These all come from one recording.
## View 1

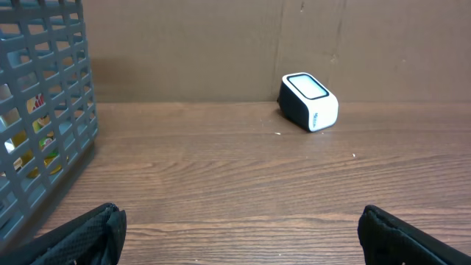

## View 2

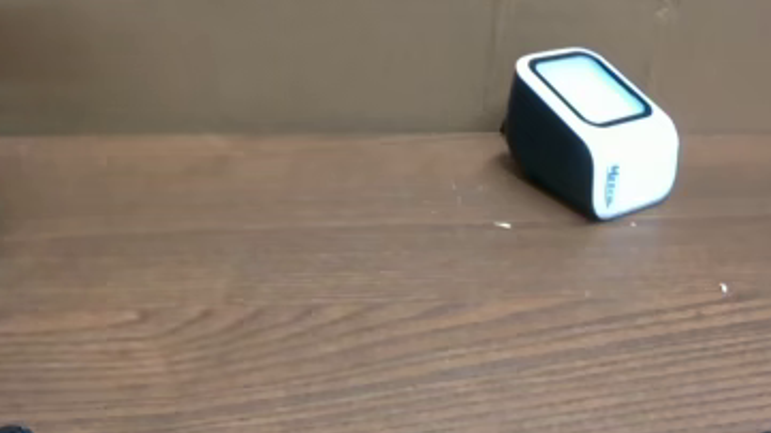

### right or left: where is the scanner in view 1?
right

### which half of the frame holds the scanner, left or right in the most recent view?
right

